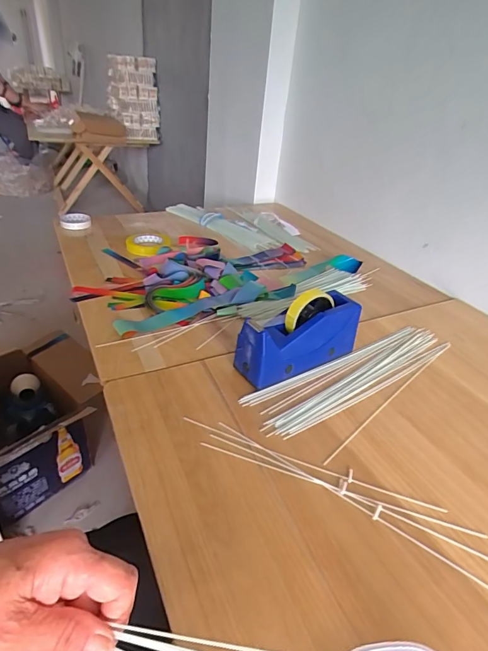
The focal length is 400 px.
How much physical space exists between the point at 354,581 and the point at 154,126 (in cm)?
211.3

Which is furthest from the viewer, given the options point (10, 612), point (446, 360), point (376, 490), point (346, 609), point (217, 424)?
point (446, 360)

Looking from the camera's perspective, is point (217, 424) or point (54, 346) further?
point (54, 346)

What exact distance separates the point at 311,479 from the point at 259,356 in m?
0.177

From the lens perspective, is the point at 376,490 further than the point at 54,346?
No

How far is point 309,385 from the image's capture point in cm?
60.1

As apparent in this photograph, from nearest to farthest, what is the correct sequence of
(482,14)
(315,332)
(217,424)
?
(217,424) < (315,332) < (482,14)

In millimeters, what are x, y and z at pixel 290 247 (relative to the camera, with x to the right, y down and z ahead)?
(123, -203, 1032)

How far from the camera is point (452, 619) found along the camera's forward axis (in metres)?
0.352

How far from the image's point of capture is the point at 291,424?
0.530 metres

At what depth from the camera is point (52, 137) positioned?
6.545 ft

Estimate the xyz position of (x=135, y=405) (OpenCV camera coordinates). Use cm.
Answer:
(-14.8, 10.9, 54.3)

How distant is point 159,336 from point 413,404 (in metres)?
0.419

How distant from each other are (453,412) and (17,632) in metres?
0.567

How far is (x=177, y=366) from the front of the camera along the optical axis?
2.027 ft

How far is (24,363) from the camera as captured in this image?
3.382ft

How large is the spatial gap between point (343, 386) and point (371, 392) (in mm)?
42

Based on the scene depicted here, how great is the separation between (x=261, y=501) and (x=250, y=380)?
188 millimetres

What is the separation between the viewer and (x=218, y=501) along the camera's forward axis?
432 millimetres

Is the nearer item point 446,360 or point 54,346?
point 446,360

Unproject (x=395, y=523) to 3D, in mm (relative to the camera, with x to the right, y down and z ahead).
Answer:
(161, 211, 421)

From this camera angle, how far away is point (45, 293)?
1.719 m

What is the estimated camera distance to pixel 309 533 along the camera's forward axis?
1.336 feet
